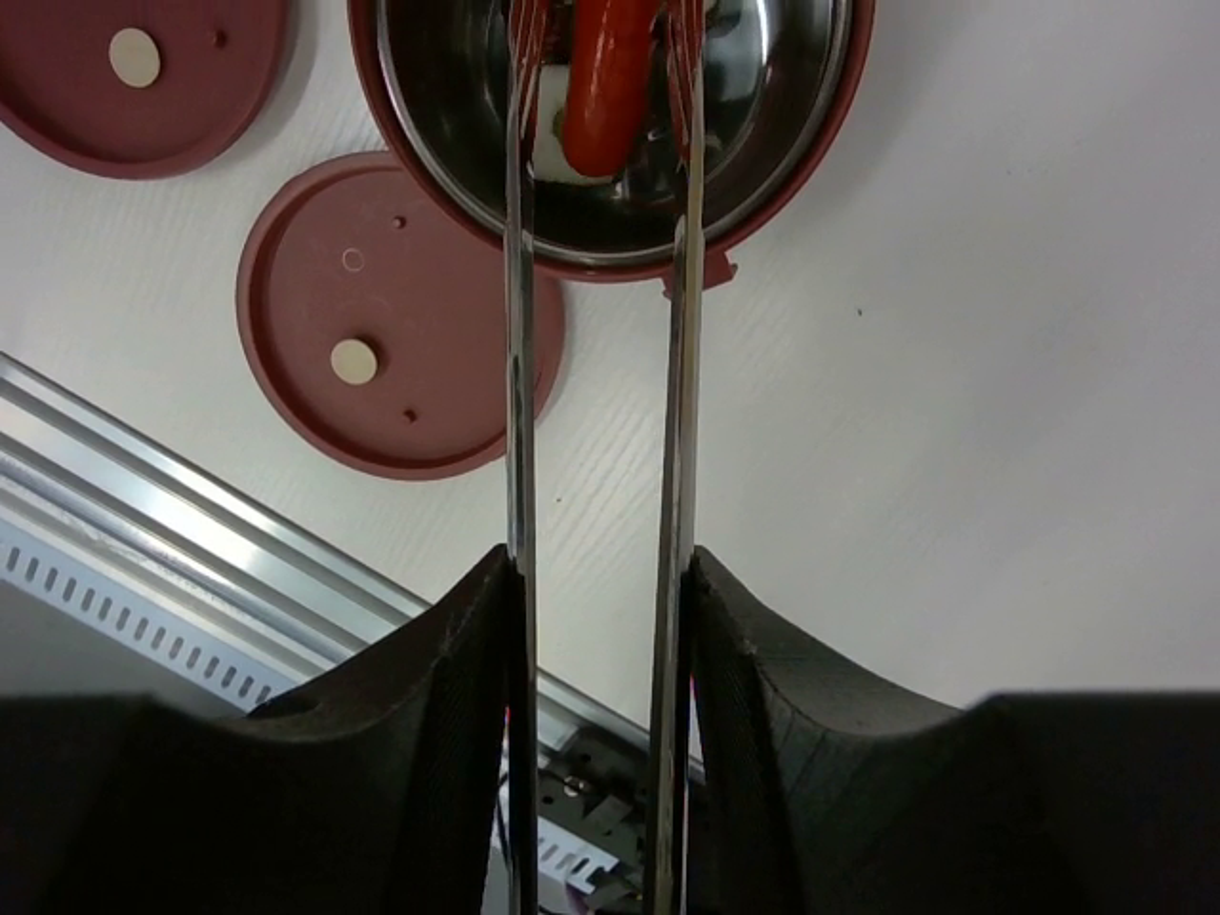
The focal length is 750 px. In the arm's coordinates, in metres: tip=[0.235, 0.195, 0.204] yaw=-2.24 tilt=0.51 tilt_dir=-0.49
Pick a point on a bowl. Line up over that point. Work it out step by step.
Bowl: pixel (782, 58)
Where the gripper would land: (643, 350)
Error right in the image ≈ 0.047 m
Error up in the image ≈ 0.108 m
Image right, in the arm's axes = (cos(yaw), sin(yaw)) = (cos(-2.24), sin(-2.24)) = (-0.620, -0.784)
Image up, in the arm's axes = (-sin(yaw), cos(yaw)) = (0.784, -0.620)
Move = error right × image right + error up × image up = 0.047 × (-0.620, -0.784) + 0.108 × (0.784, -0.620) = (0.056, -0.104) m
Target = tip + move = (0.235, 0.195) + (0.056, -0.104) = (0.291, 0.091) m
Distance to move = √(0.056² + (-0.104)²) = 0.118 m
Already lined up (within 0.02 m)? 0.118 ≥ 0.02, so no
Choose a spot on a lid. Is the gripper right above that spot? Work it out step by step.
Lid: pixel (370, 304)
Where the gripper would land: (643, 350)
Error right in the image ≈ -0.120 m
Error up in the image ≈ 0.020 m
Image right, in the arm's axes = (cos(yaw), sin(yaw)) = (cos(-2.24), sin(-2.24)) = (-0.620, -0.784)
Image up, in the arm's axes = (-sin(yaw), cos(yaw)) = (0.784, -0.620)
Move = error right × image right + error up × image up = -0.120 × (-0.620, -0.784) + 0.020 × (0.784, -0.620) = (0.090, 0.082) m
Target = tip + move = (0.235, 0.195) + (0.090, 0.082) = (0.325, 0.277) m
Distance to move = √(0.090² + 0.082²) = 0.122 m
Lined up (within 0.02 m)? 0.122 ≥ 0.02, so no
